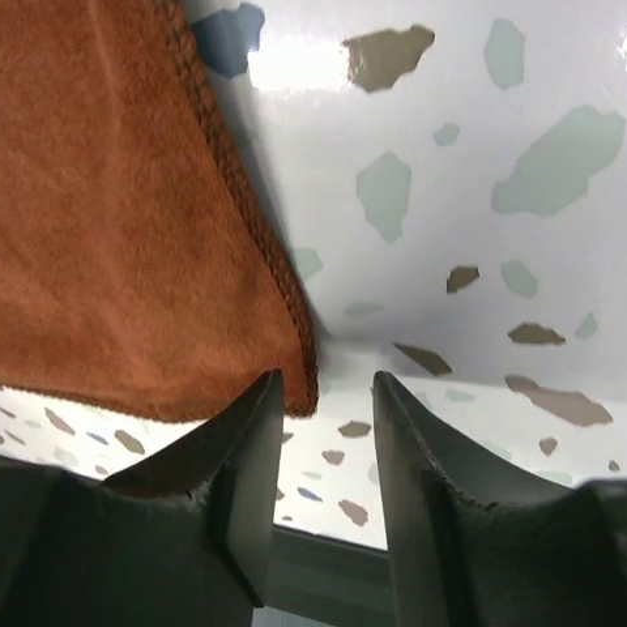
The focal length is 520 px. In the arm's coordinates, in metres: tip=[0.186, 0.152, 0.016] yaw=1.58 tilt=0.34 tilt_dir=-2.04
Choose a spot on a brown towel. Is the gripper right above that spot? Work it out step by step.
Brown towel: pixel (93, 257)
Spot straight below the gripper: (339, 354)
Offset right in the image ≈ -0.075 m
Offset up in the image ≈ 0.026 m
Image right, in the arm's axes = (cos(yaw), sin(yaw)) = (cos(1.58), sin(1.58)) = (-0.009, 1.000)
Image up, in the arm's axes = (-sin(yaw), cos(yaw)) = (-1.000, -0.009)
Move = offset right × image right + offset up × image up = -0.075 × (-0.009, 1.000) + 0.026 × (-1.000, -0.009) = (-0.025, -0.075) m
New position = tip + move = (0.186, 0.152) + (-0.025, -0.075) = (0.161, 0.077) m
Length of the move = √((-0.025)² + (-0.075)²) = 0.079 m
Lined up (within 0.02 m)? 0.079 ≥ 0.02, so no
